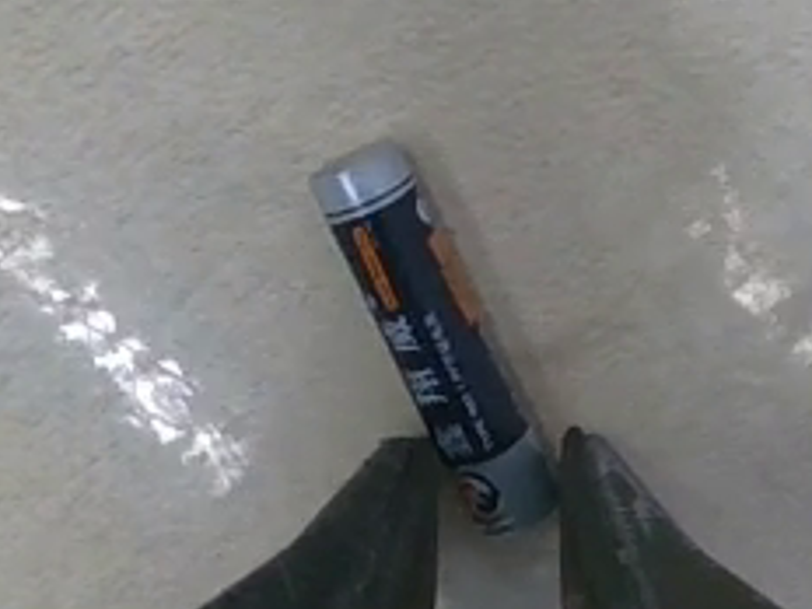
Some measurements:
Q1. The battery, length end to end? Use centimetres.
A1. around 4.4 centimetres

